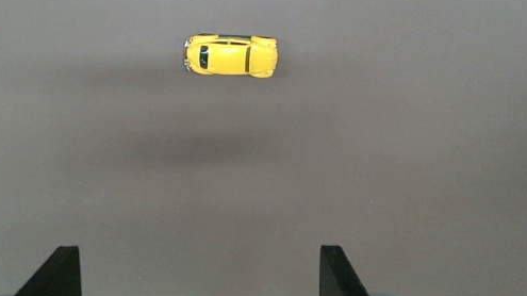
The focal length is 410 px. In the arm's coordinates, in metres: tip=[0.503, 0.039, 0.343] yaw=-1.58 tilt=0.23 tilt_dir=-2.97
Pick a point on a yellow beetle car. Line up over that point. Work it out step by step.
Yellow beetle car: pixel (210, 54)
Spot straight below the gripper: (205, 66)
Offset right in the image ≈ 0.006 m
Offset up in the image ≈ 0.013 m
Image right, in the arm's axes = (cos(yaw), sin(yaw)) = (cos(-1.58), sin(-1.58)) = (-0.009, -1.000)
Image up, in the arm's axes = (-sin(yaw), cos(yaw)) = (1.000, -0.009)
Move = offset right × image right + offset up × image up = 0.006 × (-0.009, -1.000) + 0.013 × (1.000, -0.009) = (0.013, -0.006) m
New position = tip + move = (0.503, 0.039) + (0.013, -0.006) = (0.516, 0.033) m
Length of the move = √(0.013² + (-0.006)²) = 0.014 m
Already lined up (within 0.02 m)? 0.014 < 0.02, so yes
